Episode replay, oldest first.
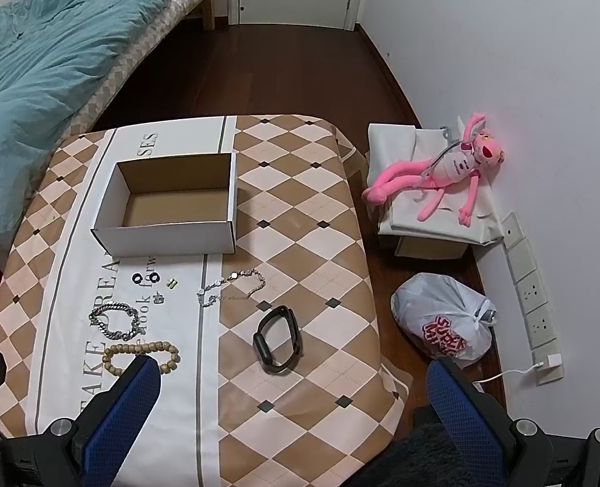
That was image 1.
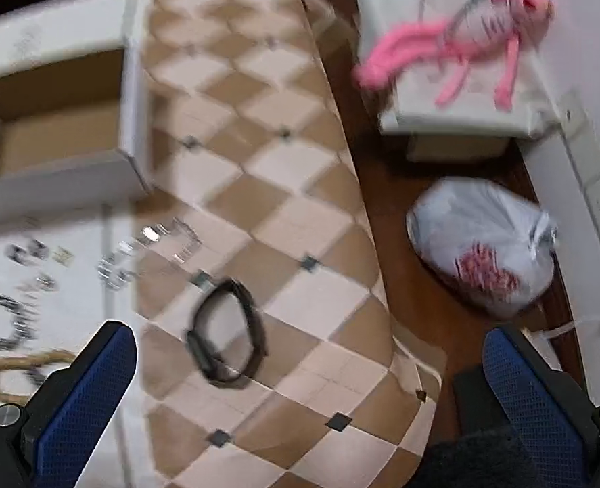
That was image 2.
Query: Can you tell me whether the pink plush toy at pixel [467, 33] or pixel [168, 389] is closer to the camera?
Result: Pixel [168, 389]
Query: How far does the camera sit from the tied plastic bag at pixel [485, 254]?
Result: 24.7 in
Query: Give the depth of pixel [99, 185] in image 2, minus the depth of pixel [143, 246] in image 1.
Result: -3.3 in
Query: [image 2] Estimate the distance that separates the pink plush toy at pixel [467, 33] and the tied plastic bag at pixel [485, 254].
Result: 16.9 in
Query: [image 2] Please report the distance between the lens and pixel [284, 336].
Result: 11.6 in
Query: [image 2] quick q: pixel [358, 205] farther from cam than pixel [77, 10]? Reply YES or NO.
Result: NO
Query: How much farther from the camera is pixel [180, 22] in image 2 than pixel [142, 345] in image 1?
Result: 3.0 in
